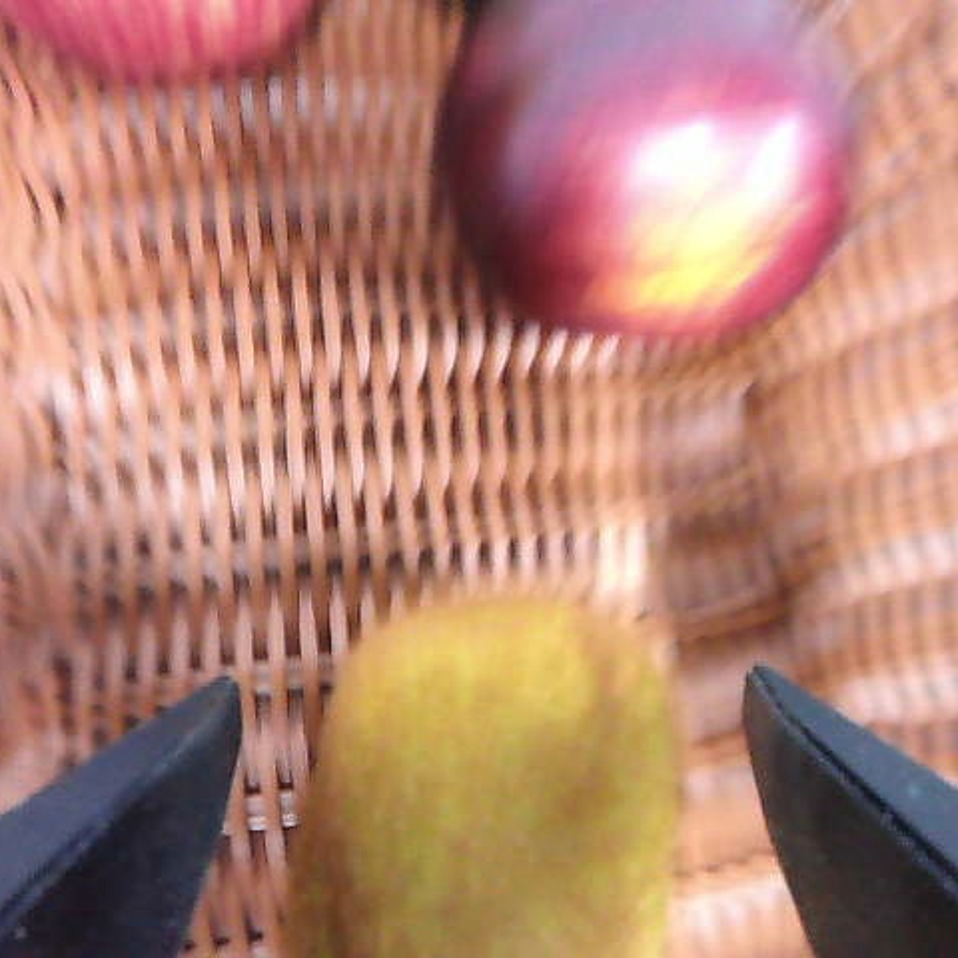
1. Must the jaws be moved left so they line up with the dark red fruit at x=651, y=162? Yes or no?
No.
2. How far is the dark red fruit at x=651, y=162 in front of your fingers, counting only the gripper's forward direction?
Around 3.2 centimetres to go.
3. How far is the golden oval fruit at x=491, y=781 from the end of the gripper fingers?
roughly 1.6 centimetres
4. In the gripper's own coordinates, how far up or down is the dark red fruit at x=651, y=162 from its approach axis?
Around 6.8 centimetres up, I think.
